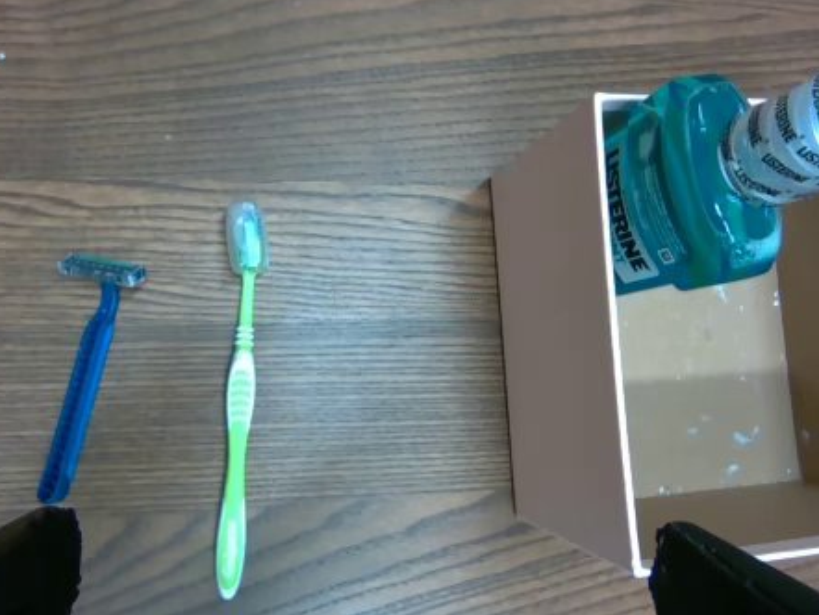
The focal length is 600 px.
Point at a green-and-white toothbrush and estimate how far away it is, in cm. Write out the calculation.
Location: (243, 215)
Opposite edges: (236, 592), (248, 203)
Span in pixels = sqrt((248 - 236)^2 + (592 - 203)^2) = 389 px
True span ≈ 18.3 cm
Distance = focal length * true span / span in pixels = 600 * 18.3 / 389 = 28.2 cm
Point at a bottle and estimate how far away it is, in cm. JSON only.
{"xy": [714, 160], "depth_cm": 19.5}
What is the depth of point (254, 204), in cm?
30.2
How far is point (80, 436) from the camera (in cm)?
27.4
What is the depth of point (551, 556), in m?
0.320
